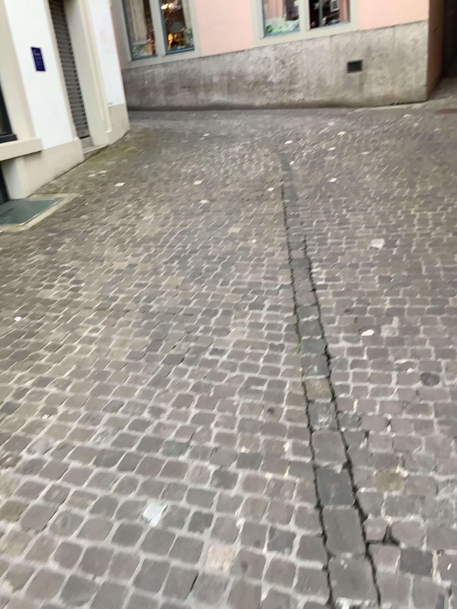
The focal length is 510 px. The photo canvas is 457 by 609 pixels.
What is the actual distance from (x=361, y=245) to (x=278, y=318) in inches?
44.3

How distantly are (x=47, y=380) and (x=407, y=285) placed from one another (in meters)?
2.07

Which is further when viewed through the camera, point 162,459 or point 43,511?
point 162,459

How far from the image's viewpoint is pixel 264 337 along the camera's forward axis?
272cm

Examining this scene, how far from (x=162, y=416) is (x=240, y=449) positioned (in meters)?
0.41

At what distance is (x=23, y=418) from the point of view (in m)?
2.27

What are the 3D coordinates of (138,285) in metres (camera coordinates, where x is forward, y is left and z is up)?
(3.41, 0.60, 0.08)

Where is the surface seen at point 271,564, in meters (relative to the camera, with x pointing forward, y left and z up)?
(1.56, -0.13, -0.82)

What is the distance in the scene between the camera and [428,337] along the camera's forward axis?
2508mm

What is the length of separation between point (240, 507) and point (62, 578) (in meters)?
0.60

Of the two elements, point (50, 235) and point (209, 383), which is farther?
point (50, 235)

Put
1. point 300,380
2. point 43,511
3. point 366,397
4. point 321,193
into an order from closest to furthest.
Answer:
point 43,511 < point 366,397 < point 300,380 < point 321,193

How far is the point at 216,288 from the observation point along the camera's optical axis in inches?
129

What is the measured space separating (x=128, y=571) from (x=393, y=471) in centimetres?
96

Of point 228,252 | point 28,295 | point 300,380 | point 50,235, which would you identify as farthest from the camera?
point 50,235

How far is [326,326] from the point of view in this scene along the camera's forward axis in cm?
278

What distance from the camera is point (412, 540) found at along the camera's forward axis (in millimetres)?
1582

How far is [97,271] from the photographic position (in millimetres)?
3697

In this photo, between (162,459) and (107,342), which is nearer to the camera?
(162,459)

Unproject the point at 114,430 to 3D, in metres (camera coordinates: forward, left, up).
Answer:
(2.16, 0.48, -0.56)

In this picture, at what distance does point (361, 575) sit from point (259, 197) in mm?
3881

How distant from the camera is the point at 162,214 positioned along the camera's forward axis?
4.77 m

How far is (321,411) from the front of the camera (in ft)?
7.11
